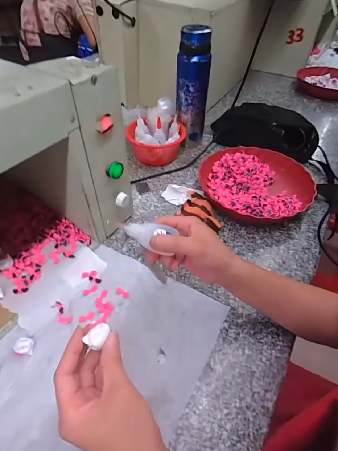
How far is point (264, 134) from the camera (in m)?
0.684
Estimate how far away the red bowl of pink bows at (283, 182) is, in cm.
61.9
